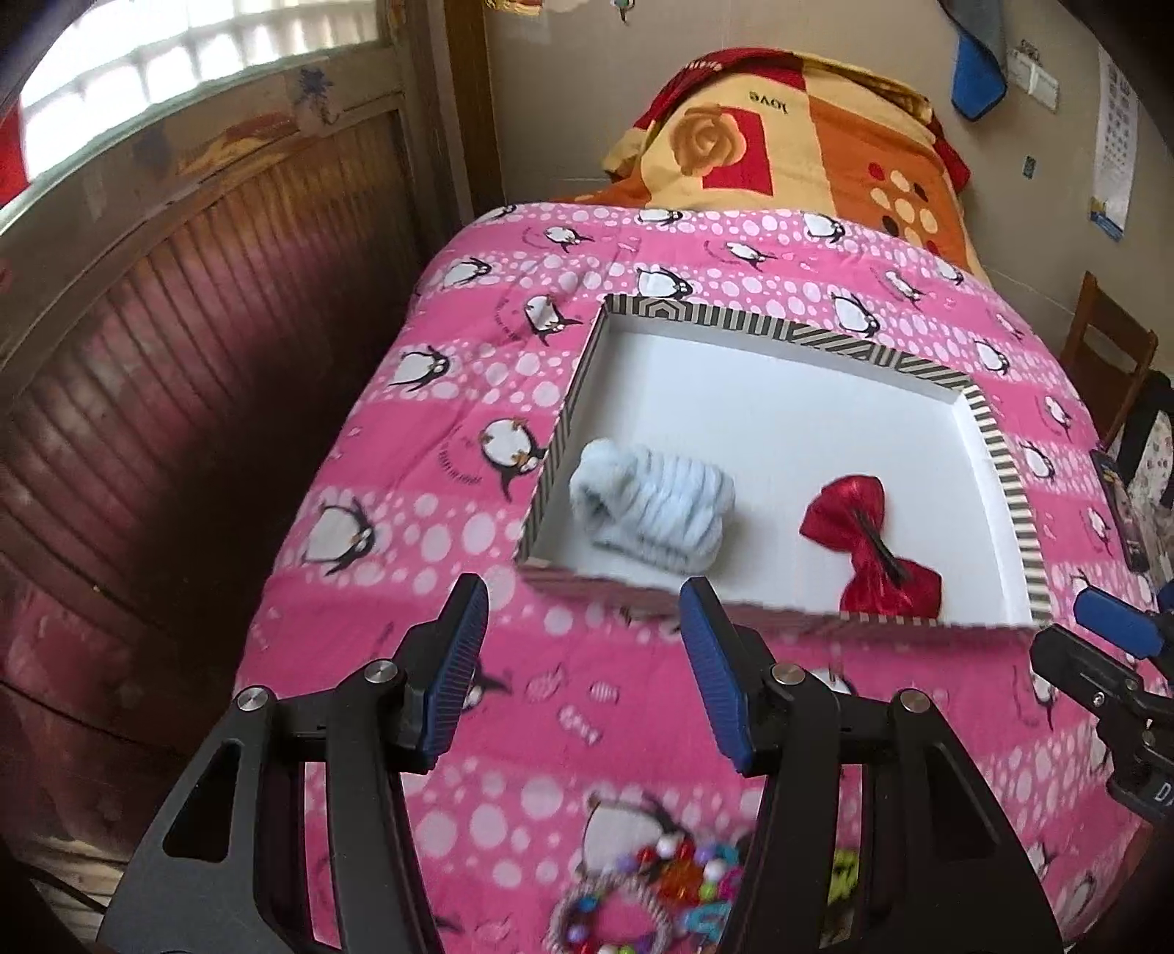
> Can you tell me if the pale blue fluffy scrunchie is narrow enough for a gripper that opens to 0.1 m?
Yes
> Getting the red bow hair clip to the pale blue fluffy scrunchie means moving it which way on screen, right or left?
Left
